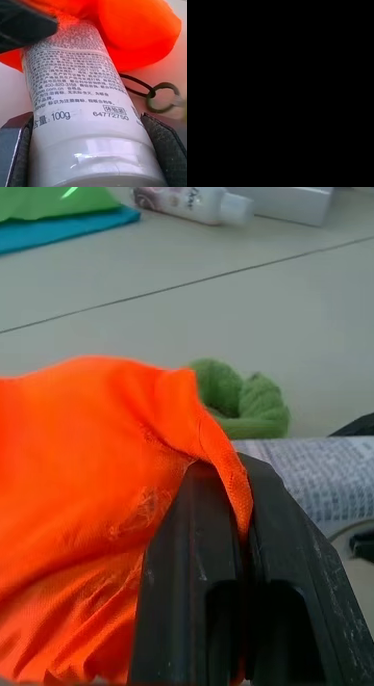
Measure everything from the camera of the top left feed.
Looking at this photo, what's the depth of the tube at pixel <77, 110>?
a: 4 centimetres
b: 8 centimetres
b
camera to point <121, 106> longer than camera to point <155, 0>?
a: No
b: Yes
a
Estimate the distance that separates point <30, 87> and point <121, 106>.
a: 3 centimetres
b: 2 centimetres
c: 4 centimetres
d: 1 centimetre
c
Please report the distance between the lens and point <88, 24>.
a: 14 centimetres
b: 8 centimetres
a
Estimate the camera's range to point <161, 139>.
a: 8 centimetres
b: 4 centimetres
a
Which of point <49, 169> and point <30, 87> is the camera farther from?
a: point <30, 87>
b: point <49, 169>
a
